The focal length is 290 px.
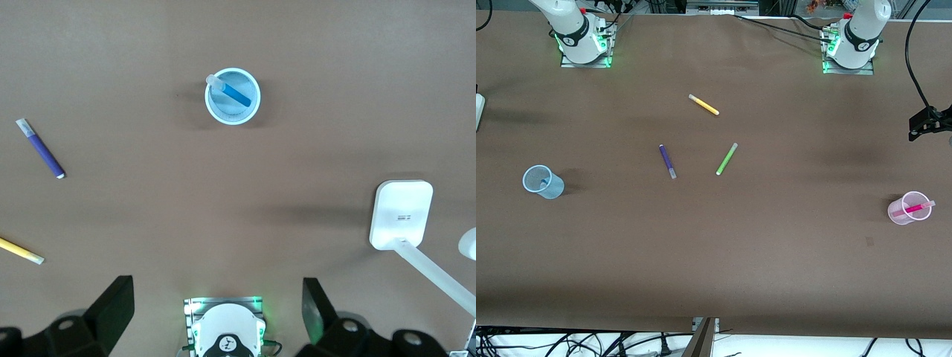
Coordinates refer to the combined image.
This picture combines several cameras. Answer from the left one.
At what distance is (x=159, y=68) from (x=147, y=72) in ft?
0.080

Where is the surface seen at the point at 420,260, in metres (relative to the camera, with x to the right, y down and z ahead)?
(0.357, 0.160, 0.564)

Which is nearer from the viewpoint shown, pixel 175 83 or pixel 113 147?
pixel 175 83

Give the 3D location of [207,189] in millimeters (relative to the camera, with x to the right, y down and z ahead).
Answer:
(-70, 22, 619)

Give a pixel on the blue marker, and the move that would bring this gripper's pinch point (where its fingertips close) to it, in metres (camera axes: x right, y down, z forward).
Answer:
(232, 90), offset (-0.002, -0.211, 0.329)

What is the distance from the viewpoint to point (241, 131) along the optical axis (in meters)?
0.580

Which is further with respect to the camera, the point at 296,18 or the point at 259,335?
the point at 259,335

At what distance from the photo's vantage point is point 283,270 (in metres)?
0.691

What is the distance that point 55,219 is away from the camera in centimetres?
63.3

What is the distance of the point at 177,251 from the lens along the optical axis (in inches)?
26.25

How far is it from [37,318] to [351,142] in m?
0.866

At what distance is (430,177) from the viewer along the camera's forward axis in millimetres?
622

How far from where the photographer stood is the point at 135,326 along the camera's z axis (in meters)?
0.737

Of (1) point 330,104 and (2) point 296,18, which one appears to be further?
(1) point 330,104

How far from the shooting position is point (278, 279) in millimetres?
700

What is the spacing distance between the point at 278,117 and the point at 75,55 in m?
0.398

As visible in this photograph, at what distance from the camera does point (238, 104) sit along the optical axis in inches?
21.96

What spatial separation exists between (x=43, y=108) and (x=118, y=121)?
0.145 meters
